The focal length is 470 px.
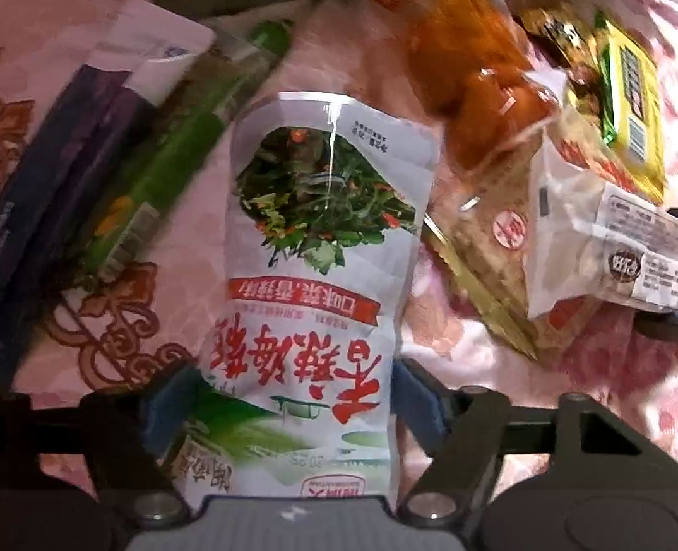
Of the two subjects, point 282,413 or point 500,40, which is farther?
point 500,40

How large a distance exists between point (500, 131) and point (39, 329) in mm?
204

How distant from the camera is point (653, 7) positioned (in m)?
0.268

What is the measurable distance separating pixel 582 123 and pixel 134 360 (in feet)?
0.721

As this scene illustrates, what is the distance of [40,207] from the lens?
0.146 meters

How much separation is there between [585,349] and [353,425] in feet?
0.384

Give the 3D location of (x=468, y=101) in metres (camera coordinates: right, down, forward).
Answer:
(0.058, -0.075, 0.189)

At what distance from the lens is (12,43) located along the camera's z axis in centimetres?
17.5

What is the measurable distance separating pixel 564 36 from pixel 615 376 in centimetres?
18.5

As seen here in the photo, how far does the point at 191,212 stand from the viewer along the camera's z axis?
17.6 centimetres

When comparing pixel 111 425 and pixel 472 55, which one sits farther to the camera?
pixel 472 55

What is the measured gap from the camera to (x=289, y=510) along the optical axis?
61mm

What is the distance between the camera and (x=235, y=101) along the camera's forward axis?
18.1 centimetres

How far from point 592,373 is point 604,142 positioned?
108 mm

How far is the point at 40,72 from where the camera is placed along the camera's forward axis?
0.174m

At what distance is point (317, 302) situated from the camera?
0.136 m

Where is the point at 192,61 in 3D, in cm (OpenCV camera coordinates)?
(-5.7, -8.5, 16.5)

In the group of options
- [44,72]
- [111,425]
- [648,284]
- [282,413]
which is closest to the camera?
[111,425]

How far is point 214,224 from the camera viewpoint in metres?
0.175

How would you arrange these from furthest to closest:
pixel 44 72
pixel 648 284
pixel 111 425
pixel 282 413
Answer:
pixel 44 72, pixel 648 284, pixel 282 413, pixel 111 425

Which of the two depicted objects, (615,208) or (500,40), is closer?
(615,208)

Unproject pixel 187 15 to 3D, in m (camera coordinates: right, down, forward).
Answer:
(-0.068, -0.121, 0.185)

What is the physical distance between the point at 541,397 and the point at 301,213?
121mm
